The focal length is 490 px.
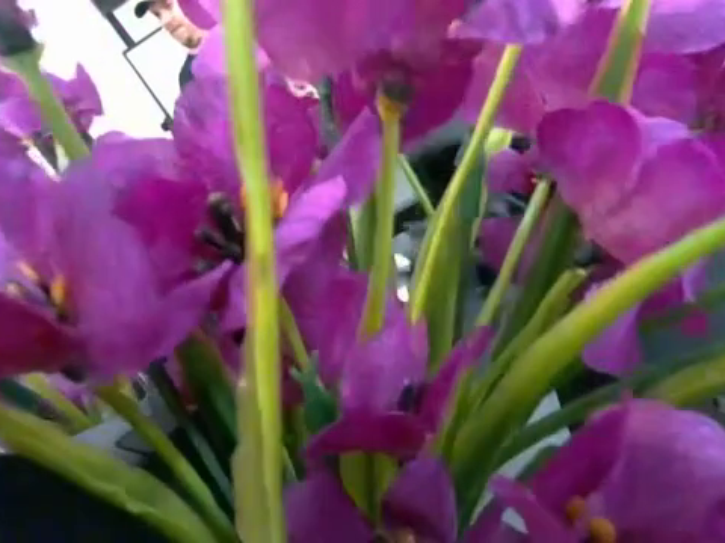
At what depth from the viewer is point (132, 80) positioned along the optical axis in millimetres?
2864

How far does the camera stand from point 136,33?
2926 mm

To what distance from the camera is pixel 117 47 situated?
2850 mm

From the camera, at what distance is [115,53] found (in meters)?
2.849

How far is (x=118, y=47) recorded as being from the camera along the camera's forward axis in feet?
9.359
